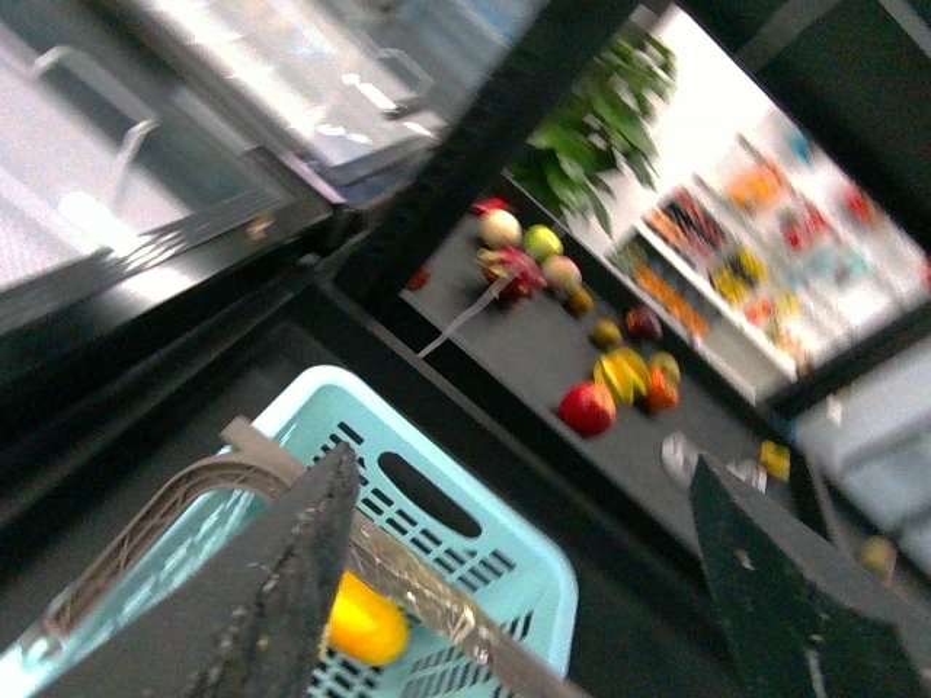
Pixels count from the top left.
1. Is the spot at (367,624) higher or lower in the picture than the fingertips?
lower
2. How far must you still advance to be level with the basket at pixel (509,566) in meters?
0.269
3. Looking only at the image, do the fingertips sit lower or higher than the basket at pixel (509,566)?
higher
